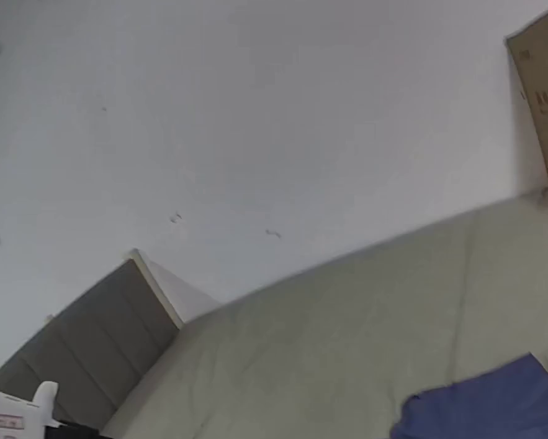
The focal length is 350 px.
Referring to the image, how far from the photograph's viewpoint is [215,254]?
135.3cm

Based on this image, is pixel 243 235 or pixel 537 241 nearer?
pixel 537 241

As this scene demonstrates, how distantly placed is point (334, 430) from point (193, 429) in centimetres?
35.7

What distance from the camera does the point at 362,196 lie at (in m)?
1.115

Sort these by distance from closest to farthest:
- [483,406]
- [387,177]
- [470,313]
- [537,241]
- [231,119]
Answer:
[483,406], [470,313], [537,241], [387,177], [231,119]

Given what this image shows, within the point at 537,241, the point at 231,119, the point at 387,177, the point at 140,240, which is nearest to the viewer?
the point at 537,241

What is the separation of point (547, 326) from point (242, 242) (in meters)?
1.052

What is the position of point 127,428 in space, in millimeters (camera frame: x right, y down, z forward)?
(-446, 521, 825)

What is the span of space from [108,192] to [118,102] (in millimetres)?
360

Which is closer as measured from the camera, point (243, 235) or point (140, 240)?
point (243, 235)

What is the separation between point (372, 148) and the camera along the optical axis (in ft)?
3.494

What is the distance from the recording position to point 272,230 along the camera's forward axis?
4.096ft

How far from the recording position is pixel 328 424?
447 mm

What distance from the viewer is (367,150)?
107.0 cm

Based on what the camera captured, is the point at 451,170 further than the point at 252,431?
Yes

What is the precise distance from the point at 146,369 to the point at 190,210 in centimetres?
59.4

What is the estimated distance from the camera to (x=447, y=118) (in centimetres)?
96.2

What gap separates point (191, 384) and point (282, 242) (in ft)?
1.908

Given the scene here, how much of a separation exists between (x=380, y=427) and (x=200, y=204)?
106.1 centimetres

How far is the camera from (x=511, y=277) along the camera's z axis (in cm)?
53.9

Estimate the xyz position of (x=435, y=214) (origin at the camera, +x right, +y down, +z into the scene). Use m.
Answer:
(0.509, -0.028, 1.046)

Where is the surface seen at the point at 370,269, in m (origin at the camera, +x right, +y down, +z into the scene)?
(0.261, 0.134, 0.931)

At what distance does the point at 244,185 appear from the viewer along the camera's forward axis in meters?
1.237
